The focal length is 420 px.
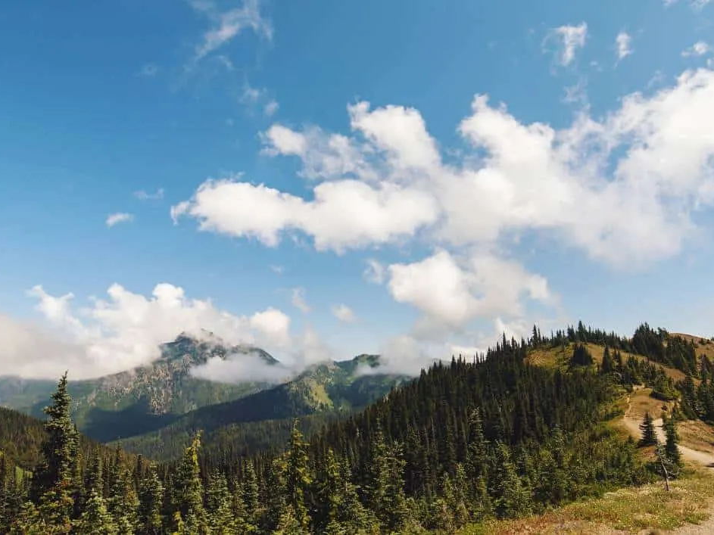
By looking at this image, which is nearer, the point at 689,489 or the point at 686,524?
the point at 686,524

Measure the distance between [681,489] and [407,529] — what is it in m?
30.8

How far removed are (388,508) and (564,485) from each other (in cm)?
2227

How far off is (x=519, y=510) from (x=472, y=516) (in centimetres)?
542

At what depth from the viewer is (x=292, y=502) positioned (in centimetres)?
4011

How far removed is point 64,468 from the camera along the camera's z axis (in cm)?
3634

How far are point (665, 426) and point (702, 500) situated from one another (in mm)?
38369

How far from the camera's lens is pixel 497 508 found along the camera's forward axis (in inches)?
1952

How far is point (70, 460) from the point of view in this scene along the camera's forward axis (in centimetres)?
3725

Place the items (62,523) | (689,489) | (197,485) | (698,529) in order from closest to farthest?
(698,529), (62,523), (689,489), (197,485)

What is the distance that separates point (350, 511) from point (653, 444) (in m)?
67.8

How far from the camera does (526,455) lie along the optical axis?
68717 mm

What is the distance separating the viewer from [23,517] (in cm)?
4383

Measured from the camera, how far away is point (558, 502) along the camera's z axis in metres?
50.6

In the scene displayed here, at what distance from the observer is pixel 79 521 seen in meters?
40.3

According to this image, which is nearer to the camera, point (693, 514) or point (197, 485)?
point (693, 514)

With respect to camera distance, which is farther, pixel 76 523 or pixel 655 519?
pixel 76 523

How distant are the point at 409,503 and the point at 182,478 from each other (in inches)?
1204

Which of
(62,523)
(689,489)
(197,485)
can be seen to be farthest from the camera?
(197,485)

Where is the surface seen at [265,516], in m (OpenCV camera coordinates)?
(-16.10, 43.89, 73.83)

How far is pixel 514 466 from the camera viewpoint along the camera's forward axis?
66000 millimetres

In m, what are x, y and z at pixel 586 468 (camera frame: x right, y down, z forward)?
(34.24, 29.98, 61.87)

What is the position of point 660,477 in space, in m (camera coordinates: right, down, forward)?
(42.22, 29.21, 57.56)
